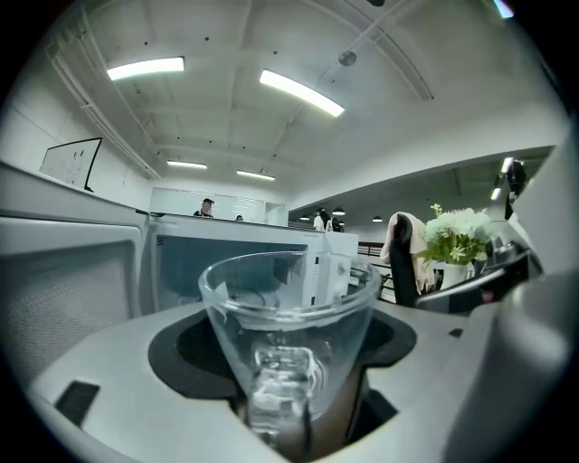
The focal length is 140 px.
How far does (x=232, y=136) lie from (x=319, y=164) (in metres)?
2.849

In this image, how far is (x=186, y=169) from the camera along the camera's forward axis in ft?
13.648

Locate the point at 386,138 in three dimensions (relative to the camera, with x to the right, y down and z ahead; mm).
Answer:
(1935, -1849, 2058)

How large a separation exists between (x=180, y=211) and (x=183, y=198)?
1.580 ft

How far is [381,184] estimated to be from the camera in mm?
2438

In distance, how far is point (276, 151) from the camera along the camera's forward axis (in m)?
4.191

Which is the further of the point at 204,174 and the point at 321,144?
the point at 204,174

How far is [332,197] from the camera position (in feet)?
12.239

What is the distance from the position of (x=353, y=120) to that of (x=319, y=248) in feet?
11.849

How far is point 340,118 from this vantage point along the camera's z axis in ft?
8.107

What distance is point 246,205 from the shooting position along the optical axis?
530.8cm

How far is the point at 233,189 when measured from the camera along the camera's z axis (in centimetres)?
510.1

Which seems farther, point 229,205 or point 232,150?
point 229,205

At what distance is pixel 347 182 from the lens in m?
3.105

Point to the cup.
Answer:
[288, 307]

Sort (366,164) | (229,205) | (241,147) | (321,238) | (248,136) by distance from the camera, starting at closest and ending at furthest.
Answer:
(321,238), (366,164), (248,136), (241,147), (229,205)

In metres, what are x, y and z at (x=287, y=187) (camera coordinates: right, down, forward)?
(-0.086, -1.991, 5.982)

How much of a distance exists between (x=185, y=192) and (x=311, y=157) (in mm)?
4711
